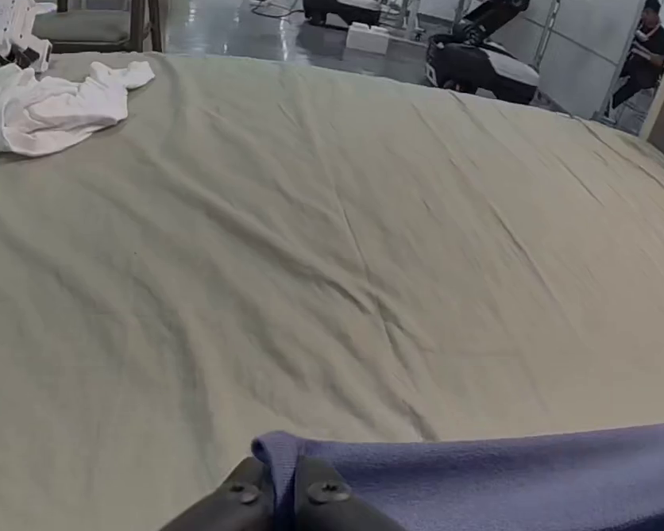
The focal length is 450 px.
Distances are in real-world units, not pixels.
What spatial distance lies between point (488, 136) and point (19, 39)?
0.885 meters

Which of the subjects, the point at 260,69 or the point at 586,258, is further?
the point at 260,69

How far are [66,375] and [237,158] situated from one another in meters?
0.349

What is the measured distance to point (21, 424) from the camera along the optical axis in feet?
0.755

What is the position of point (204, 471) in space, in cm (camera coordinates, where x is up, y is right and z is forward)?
(-12.4, -7.4, 24.4)

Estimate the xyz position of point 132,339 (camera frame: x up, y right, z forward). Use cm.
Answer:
(-5.5, -14.5, 30.4)

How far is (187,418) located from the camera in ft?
0.880

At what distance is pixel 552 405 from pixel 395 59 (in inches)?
131.94

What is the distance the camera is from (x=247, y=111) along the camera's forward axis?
66.7cm

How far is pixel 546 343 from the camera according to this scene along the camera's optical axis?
0.395m

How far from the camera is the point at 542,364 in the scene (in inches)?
14.66

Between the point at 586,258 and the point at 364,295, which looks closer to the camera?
the point at 364,295

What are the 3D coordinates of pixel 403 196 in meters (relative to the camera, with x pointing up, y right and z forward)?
(0.084, 0.088, 0.543)

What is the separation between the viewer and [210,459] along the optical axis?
9.89 inches

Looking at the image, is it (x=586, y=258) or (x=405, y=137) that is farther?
(x=405, y=137)

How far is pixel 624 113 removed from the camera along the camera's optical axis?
3470mm

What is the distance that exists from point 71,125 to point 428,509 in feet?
1.939

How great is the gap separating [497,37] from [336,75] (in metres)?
3.758

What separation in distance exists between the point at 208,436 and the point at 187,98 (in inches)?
23.00

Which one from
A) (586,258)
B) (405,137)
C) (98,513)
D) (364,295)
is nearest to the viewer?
(98,513)

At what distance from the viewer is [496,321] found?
0.404 m

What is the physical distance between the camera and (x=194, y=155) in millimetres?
529

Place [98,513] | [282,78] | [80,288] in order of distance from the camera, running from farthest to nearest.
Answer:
[282,78], [80,288], [98,513]
